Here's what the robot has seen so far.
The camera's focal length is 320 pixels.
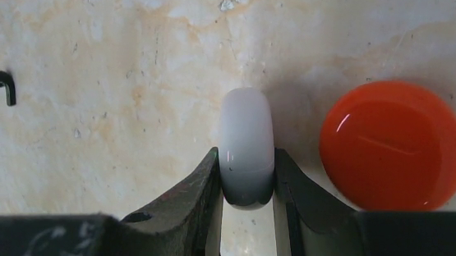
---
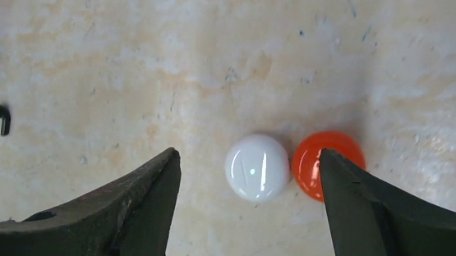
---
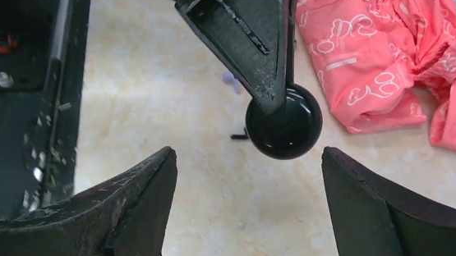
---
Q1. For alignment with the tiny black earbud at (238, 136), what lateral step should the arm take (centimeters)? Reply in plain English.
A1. 2.2cm left or so.

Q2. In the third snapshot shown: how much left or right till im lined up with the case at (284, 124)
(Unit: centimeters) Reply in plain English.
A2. Should be 1.9cm right.

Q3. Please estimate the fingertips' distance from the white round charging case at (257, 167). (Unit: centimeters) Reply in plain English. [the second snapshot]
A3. 8.0cm.

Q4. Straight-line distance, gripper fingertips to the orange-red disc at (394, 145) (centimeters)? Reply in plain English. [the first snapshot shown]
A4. Looks like 6.6cm.

